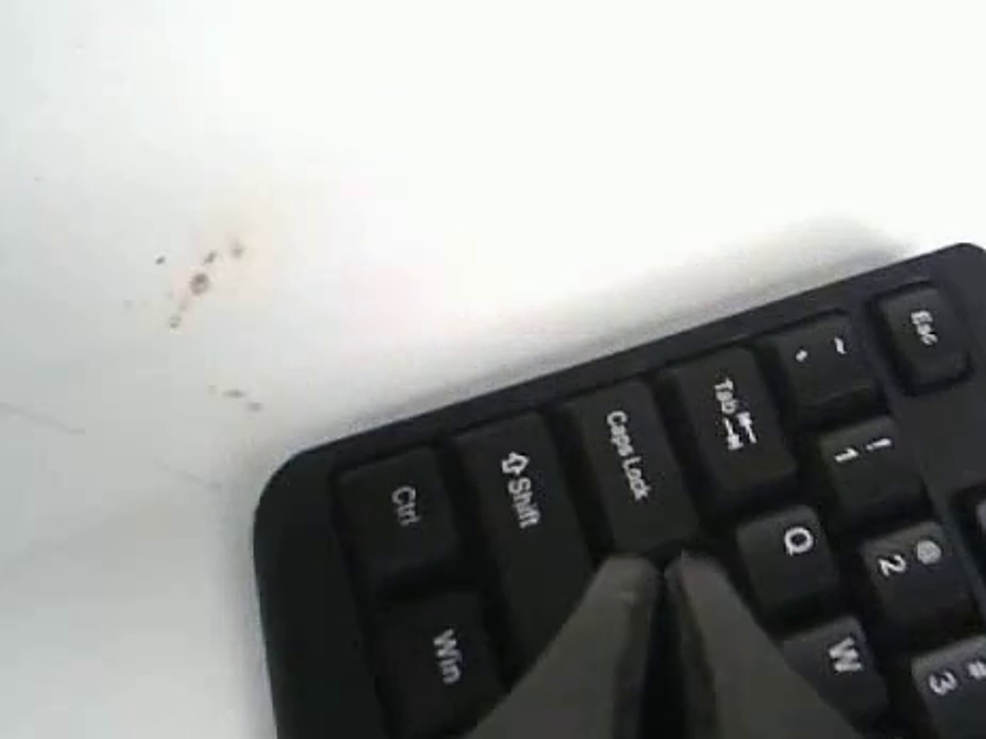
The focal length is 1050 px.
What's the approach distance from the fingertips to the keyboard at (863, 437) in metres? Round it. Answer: 0.06
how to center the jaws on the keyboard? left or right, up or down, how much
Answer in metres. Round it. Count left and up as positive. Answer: (-0.04, 0.00)
